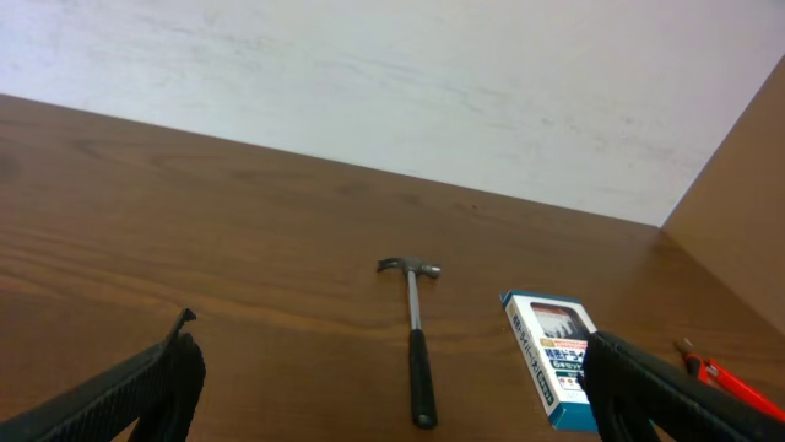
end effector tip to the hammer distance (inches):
12.5
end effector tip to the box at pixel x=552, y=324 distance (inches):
12.3
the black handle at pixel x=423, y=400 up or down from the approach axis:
down
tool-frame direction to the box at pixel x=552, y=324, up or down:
down
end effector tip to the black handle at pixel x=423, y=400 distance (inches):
8.2
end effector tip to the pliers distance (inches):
17.0
